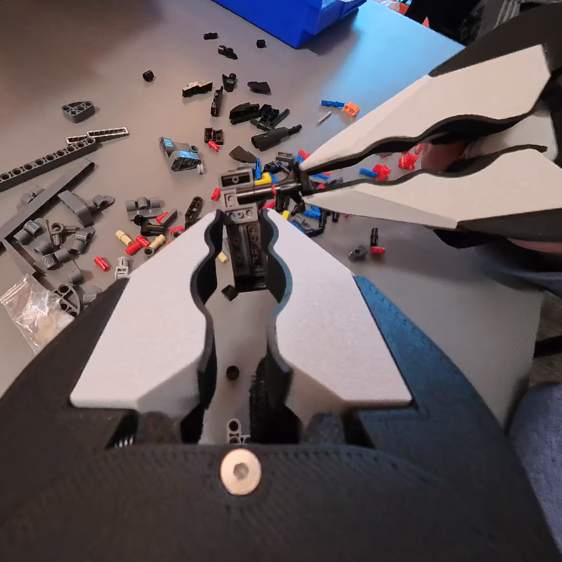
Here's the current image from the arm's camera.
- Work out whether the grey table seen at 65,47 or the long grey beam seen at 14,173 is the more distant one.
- the grey table
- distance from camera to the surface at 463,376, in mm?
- approximately 75 mm
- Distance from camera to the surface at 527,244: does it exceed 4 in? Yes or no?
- yes
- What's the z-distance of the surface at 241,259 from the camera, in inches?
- approximately 5.8 in
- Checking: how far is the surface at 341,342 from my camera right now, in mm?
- approximately 79 mm
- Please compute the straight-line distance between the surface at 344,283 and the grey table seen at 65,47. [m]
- approximately 0.365 m
